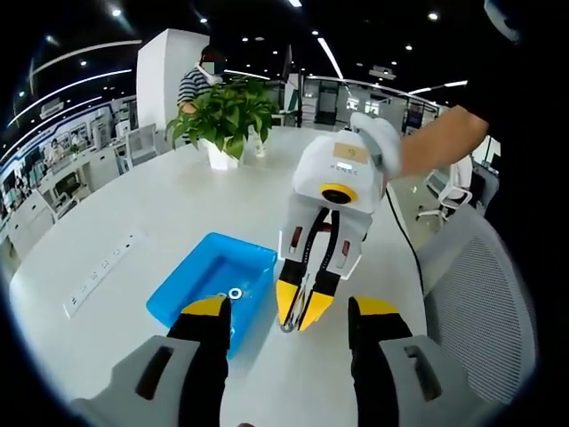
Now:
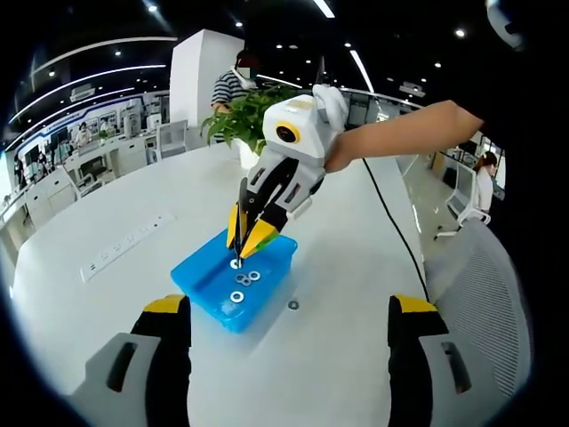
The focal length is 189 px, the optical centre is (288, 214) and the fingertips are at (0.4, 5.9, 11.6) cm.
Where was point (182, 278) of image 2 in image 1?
[159, 307]
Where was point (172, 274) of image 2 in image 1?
[148, 305]
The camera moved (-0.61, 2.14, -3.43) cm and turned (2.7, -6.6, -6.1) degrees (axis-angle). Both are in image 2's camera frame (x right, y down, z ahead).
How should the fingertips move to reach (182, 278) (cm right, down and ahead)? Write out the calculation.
Match in image 1: (159, 307)
Lens distortion: too large to triangulate
Estimated depth: about 23.1 cm
Right of the camera: about -15.3 cm
Down from the camera: about 9.4 cm
From the fingertips = (right, down, depth) - fingertips = (-15.3, 9.4, 23.1) - (0.4, 5.9, 11.6) = (-15.7, 3.5, 11.5) cm
If I closed now, would that point be between the fingertips? no
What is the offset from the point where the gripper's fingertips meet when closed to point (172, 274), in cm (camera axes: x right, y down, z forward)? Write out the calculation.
Match in image 1: (148, 305)
Lens distortion: too large to triangulate
Estimated depth: about 21.1 cm
Right of the camera: about -15.8 cm
Down from the camera: about 8.2 cm
From the fingertips = (right, down, depth) - fingertips = (-15.8, 8.2, 21.1) - (0.4, 5.9, 11.6) = (-16.2, 2.3, 9.5) cm
If I closed now, would that point be between the fingertips? no
